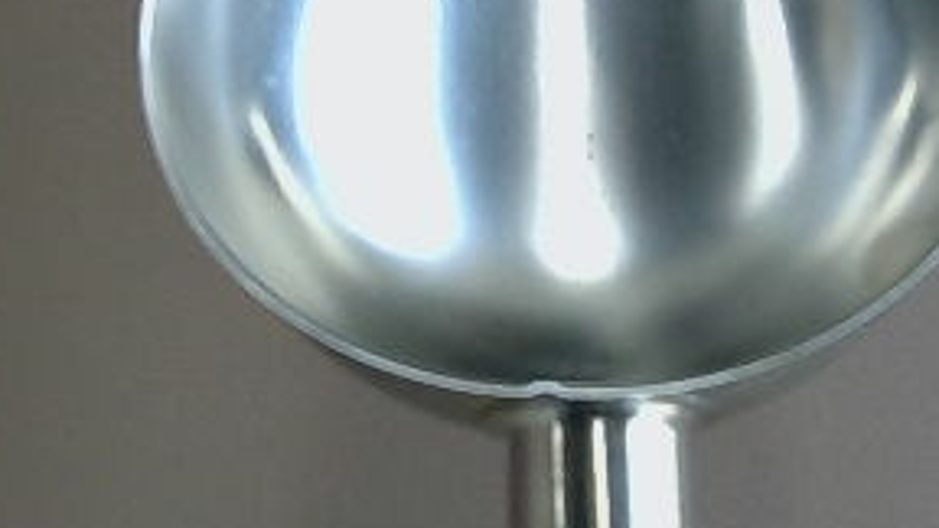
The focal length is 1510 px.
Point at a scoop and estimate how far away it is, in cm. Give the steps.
Position in the image: (588, 4)
Edge pixels: (142, 32), (907, 283)
Span in the image = sqrt((907 - 142)^2 + (283 - 32)^2) = 805 px
Physical span ≈ 8.2 cm
Depth = focal length * physical span / span in the image = 1510 * 8.2 / 805 = 15.4 cm
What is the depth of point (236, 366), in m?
0.302
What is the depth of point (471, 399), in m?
0.139
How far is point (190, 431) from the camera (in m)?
0.302
